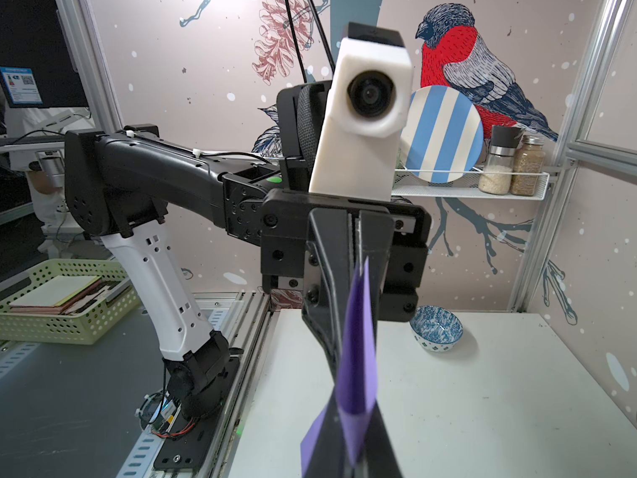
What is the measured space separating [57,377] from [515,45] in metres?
1.116

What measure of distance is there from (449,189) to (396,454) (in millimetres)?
486

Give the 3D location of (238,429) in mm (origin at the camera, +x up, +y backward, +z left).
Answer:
(-310, -519, 136)

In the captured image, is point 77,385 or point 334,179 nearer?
point 334,179

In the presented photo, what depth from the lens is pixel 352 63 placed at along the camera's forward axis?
0.115 meters

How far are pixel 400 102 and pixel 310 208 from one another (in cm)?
6.6

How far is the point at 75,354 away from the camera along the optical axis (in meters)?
0.671

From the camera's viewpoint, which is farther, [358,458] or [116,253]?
[116,253]

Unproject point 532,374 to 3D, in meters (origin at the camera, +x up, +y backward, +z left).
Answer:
(-0.270, -0.557, -0.458)

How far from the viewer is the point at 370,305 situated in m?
0.113

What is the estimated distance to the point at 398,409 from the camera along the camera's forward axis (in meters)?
0.516

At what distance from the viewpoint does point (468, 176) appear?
1.963 feet

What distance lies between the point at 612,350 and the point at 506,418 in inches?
10.86

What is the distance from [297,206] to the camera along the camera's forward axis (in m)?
0.153

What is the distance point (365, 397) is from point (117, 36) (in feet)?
2.541

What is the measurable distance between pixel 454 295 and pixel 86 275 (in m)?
1.047

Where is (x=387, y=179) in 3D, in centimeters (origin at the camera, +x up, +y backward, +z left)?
(3.2, -15.9, -4.1)

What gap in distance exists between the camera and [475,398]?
1.711 ft

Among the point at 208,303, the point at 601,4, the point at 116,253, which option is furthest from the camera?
the point at 208,303

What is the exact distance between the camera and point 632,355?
1.561ft

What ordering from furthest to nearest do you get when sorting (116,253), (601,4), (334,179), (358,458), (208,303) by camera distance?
(208,303), (601,4), (116,253), (334,179), (358,458)

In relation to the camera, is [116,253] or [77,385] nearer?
[116,253]

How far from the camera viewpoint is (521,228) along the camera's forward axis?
698 millimetres
